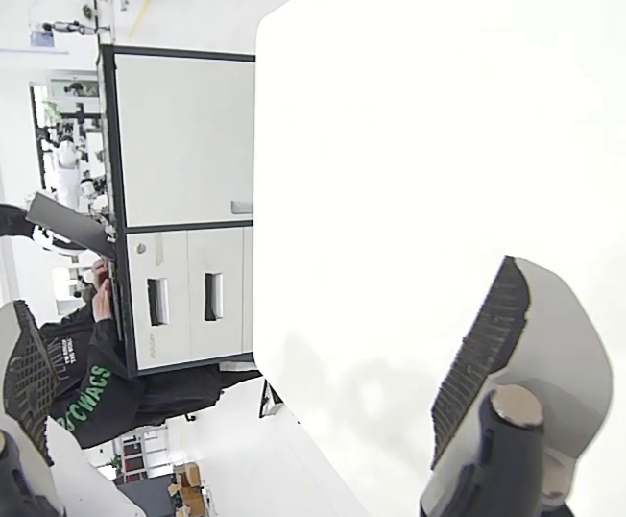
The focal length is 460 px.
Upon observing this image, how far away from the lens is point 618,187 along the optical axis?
0.263 m

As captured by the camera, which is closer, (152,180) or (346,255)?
(346,255)

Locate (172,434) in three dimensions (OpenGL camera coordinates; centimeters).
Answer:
(-168.1, -203.7, -513.6)

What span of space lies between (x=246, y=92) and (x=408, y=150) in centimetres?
63.1

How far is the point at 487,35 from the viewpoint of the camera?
0.335 meters

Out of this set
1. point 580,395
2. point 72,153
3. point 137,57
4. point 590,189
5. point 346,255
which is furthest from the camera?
point 72,153

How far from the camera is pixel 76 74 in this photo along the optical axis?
17.853ft

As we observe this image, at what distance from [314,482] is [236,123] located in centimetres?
206.3

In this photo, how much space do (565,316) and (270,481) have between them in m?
3.238

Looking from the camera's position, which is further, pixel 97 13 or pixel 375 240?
pixel 97 13

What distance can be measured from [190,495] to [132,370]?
12.016ft

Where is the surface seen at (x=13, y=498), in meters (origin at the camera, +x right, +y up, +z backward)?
(-0.047, -0.037, -0.065)

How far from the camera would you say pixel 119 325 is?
112.0 centimetres

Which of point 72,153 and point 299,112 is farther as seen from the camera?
point 72,153

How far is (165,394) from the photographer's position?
120.1cm

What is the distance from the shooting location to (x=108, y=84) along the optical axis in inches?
33.40

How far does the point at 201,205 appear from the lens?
0.996m

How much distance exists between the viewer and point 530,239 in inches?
12.51

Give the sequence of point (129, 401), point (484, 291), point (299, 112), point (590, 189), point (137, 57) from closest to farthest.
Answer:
point (590, 189), point (484, 291), point (299, 112), point (137, 57), point (129, 401)

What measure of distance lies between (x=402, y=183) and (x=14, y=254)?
6.244 meters

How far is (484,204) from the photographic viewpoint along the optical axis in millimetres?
351

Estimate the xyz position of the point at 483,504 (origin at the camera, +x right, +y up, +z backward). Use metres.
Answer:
(0.023, -0.034, -0.064)

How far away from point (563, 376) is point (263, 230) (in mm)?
691
